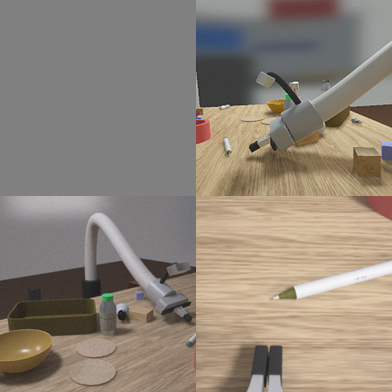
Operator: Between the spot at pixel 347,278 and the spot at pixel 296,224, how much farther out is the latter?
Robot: About 4.3 centimetres.
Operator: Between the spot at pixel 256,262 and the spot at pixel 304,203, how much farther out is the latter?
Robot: About 4.1 centimetres.
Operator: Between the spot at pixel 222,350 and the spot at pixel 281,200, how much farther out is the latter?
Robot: About 8.1 centimetres.
